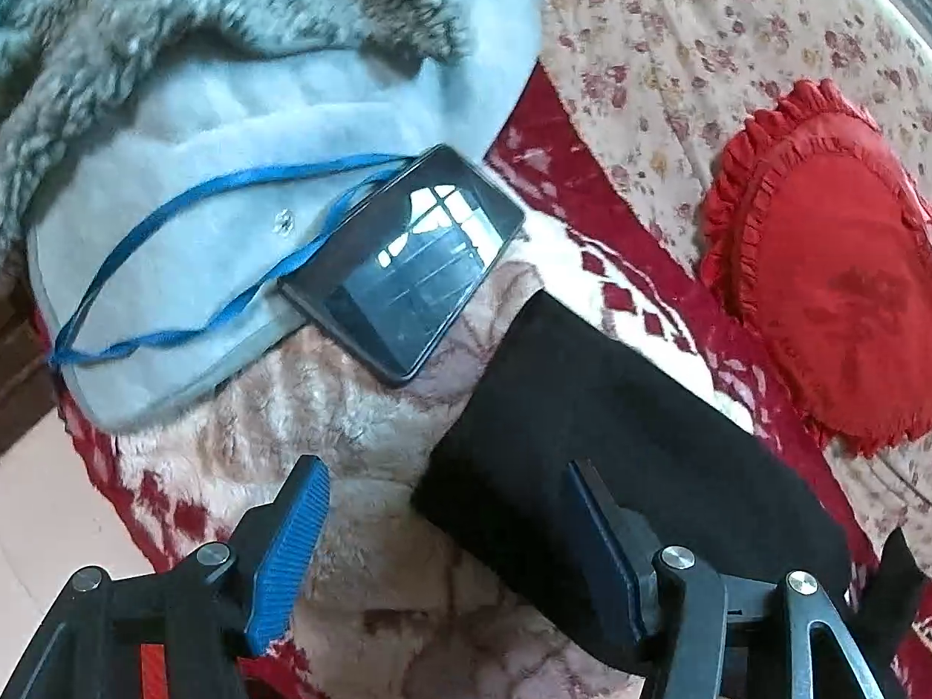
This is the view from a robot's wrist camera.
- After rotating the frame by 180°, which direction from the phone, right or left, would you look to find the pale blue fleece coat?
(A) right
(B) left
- A
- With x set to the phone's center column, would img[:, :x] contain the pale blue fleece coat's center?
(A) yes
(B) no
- A
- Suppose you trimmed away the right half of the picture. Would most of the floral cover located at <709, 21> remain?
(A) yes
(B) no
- B
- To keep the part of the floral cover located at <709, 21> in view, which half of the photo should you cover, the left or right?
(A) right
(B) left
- B
